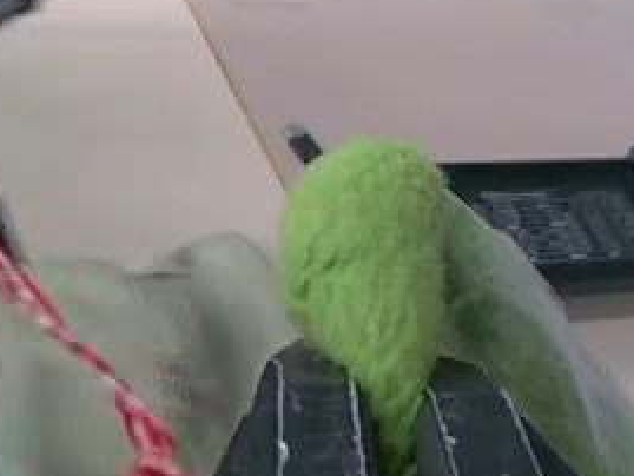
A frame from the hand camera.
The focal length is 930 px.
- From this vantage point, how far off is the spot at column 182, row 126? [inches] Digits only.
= 19.8
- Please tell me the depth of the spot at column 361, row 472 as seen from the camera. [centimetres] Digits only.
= 7.0
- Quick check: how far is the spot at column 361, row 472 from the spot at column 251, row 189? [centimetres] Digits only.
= 40.9
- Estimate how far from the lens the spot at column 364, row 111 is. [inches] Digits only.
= 21.8
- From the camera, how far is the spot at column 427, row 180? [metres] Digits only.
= 0.095
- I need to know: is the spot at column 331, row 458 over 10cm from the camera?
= nope
